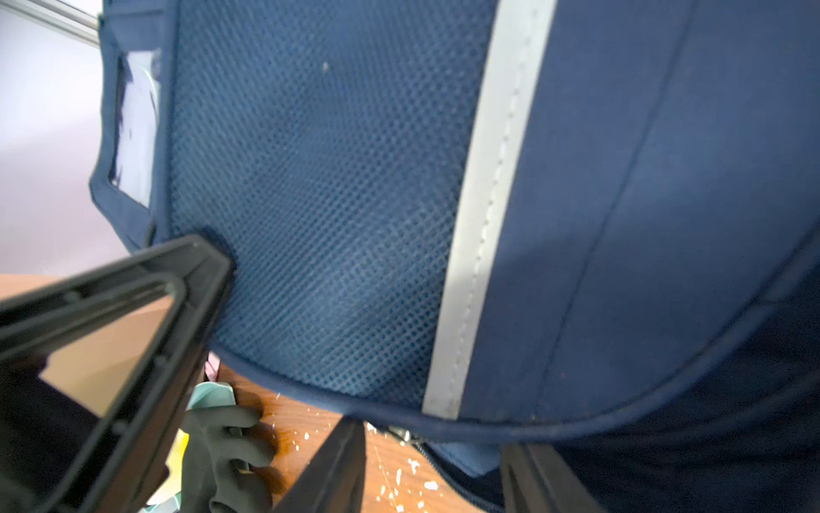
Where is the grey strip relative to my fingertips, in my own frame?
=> Right: 15 mm, up: 71 mm, back: 6 mm
